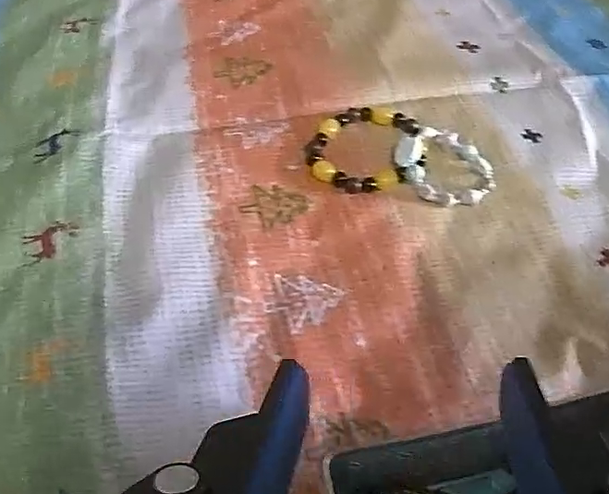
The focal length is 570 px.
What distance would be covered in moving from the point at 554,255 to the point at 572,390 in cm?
9.3

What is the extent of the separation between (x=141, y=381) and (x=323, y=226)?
0.457ft

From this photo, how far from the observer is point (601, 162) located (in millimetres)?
375

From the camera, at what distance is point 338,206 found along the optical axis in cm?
34.7

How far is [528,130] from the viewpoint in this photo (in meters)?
0.39

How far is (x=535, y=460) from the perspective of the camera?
8.6cm

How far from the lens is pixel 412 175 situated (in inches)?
13.88

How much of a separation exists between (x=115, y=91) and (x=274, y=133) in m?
0.13

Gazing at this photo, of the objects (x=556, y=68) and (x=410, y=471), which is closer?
(x=410, y=471)

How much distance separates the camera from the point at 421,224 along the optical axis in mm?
338

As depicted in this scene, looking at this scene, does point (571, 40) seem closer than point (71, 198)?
No

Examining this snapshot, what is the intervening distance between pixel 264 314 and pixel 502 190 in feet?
0.58

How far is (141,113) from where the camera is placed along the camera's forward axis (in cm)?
39.3

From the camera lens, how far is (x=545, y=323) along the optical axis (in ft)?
0.97

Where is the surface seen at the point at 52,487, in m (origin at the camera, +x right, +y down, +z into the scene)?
(-0.121, 0.109, 0.228)

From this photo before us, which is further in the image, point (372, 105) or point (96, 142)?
point (372, 105)

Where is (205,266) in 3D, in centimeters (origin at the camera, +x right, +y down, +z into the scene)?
(-5.5, 1.1, 31.4)

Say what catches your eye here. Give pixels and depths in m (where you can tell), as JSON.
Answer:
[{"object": "clear bead bracelet", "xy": [456, 180]}, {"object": "yellow-and-dark bead bracelet", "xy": [357, 155]}, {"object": "striped cloth", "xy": [24, 183], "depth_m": 0.348}]
